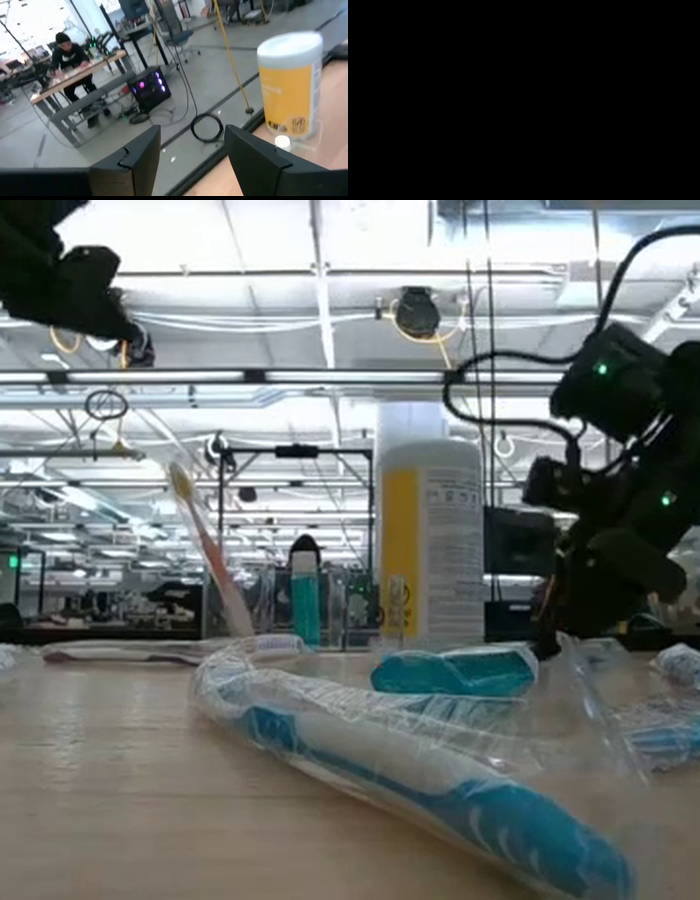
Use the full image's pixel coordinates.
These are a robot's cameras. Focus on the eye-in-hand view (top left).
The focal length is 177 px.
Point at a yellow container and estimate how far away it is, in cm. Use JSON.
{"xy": [291, 87], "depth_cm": 32.6}
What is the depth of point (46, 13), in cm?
257.4
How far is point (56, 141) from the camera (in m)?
2.724
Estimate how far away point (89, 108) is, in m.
2.711
